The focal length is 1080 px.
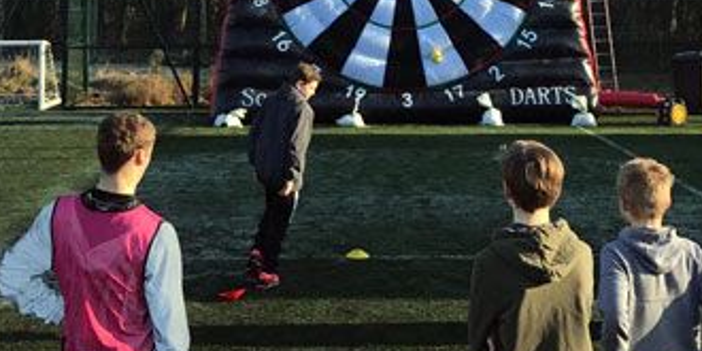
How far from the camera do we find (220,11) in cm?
2616

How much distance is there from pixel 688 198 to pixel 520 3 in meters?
5.97

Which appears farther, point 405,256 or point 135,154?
point 405,256

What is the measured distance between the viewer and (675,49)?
72.0ft

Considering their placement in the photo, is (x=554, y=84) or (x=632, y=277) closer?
(x=632, y=277)

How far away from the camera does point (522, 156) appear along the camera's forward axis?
3022 mm

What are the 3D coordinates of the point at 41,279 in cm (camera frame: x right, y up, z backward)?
(-92, -31, -325)

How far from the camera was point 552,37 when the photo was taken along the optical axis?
15.1m

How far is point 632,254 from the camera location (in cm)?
328

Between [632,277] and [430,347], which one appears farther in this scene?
[430,347]

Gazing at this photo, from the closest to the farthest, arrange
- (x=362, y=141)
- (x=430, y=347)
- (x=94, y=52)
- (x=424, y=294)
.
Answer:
(x=430, y=347) < (x=424, y=294) < (x=362, y=141) < (x=94, y=52)

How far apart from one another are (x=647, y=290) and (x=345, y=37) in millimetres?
12067

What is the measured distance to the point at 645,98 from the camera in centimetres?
1657

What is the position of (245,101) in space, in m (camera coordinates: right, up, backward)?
(-1.49, 1.06, -15.28)

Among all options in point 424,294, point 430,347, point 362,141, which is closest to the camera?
point 430,347

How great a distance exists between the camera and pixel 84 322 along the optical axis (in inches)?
122

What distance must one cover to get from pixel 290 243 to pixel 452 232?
1.28m

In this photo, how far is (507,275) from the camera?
2.93 m

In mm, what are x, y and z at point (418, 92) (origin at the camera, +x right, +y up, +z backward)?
(943, 1167, -15080)

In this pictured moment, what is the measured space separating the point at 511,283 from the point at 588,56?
12811 millimetres

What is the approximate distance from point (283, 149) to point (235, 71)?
29.6 ft

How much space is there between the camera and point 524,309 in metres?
2.92

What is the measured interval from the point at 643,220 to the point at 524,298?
0.61m
